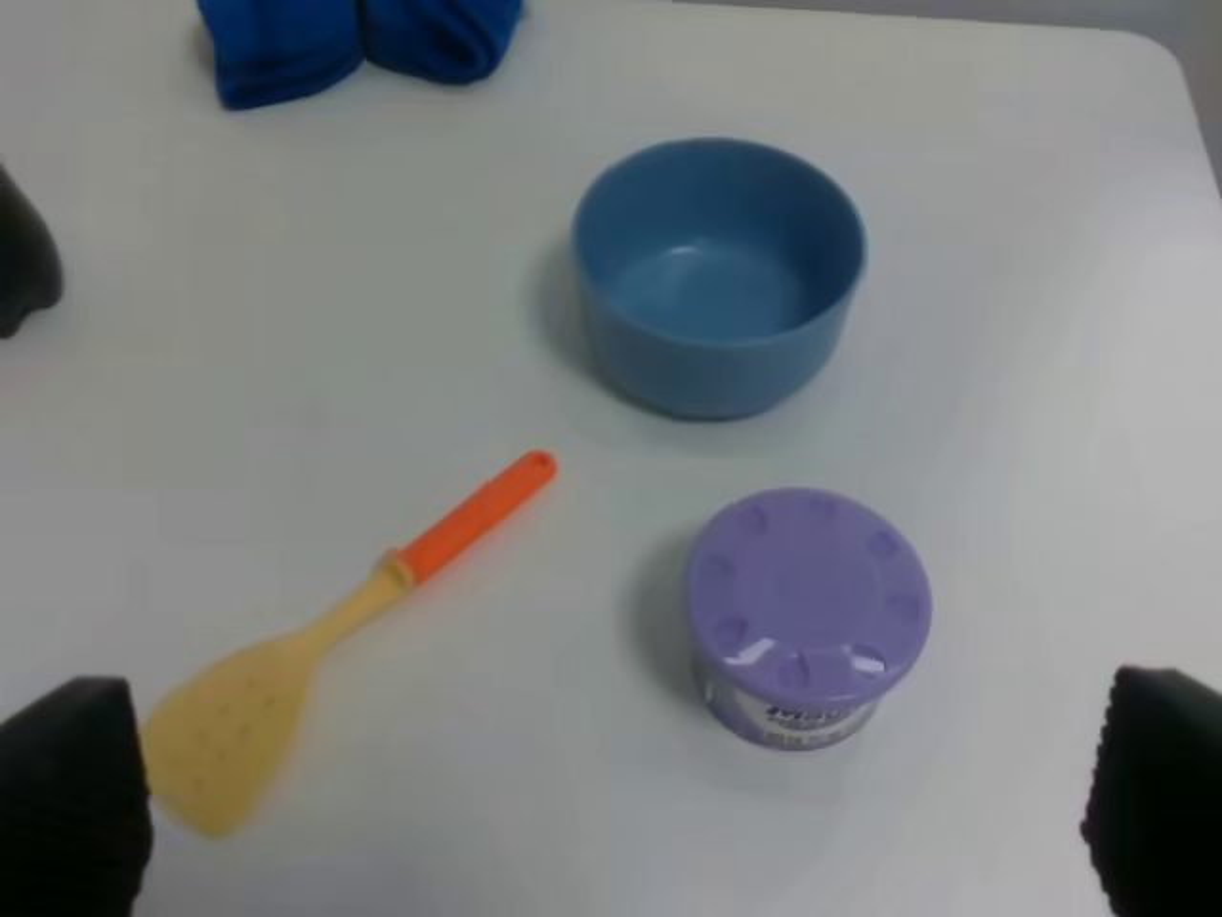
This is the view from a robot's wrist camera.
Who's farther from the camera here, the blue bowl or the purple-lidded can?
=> The blue bowl
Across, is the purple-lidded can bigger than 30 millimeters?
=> Yes
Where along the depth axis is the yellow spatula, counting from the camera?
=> 403 millimeters
